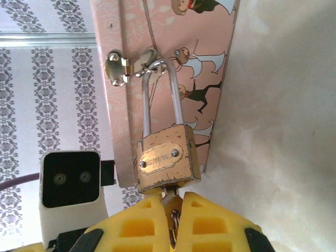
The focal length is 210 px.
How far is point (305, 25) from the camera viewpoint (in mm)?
84

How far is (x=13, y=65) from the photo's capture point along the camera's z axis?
71.0 centimetres

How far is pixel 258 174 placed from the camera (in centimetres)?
12.4

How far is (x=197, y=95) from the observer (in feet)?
0.50

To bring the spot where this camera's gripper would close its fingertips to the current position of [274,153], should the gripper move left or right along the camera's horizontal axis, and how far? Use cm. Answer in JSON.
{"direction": "right", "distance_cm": 5.6}

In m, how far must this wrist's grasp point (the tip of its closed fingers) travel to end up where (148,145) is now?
0.03

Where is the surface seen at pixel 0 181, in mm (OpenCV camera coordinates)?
(-555, 175, 678)

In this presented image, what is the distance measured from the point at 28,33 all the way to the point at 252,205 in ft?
2.81

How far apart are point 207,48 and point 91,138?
693 millimetres

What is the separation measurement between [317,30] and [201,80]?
0.250 ft

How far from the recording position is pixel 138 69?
0.13 meters

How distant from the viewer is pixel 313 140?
0.280ft

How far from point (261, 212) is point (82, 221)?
133 millimetres

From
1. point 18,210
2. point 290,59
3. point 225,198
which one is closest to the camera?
point 290,59

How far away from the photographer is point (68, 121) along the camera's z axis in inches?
29.10

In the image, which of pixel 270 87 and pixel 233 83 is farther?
pixel 233 83

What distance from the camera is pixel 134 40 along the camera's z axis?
12.5 centimetres

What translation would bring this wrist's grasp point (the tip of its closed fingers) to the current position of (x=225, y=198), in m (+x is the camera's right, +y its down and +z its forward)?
(0.047, 0.023, 0.078)

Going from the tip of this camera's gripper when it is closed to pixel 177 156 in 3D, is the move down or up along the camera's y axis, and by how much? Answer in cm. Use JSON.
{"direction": "up", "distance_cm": 2.3}

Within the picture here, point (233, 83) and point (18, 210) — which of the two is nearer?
point (233, 83)

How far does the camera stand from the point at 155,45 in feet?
0.42

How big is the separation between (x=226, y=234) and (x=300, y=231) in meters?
0.06

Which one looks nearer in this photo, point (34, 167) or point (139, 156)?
point (139, 156)

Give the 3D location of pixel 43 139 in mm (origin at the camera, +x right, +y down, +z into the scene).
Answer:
(-437, 37, 717)

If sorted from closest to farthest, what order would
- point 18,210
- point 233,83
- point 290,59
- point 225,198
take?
point 290,59
point 233,83
point 225,198
point 18,210

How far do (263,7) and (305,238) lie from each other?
4.54 inches

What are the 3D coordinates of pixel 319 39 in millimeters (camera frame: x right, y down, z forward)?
(58, -34, 79)
